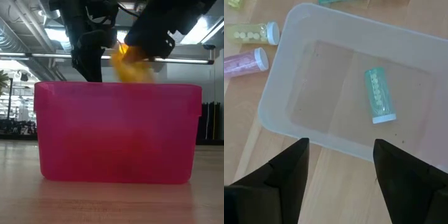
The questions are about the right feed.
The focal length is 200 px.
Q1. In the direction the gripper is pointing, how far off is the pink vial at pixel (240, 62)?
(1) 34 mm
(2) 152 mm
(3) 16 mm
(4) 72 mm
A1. (2) 152 mm

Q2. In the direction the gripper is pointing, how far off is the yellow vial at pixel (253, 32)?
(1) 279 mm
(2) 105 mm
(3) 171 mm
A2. (3) 171 mm

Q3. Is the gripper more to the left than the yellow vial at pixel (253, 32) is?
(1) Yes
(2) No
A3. (2) No

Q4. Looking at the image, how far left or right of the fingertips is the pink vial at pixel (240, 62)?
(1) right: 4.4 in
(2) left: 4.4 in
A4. (2) left: 4.4 in

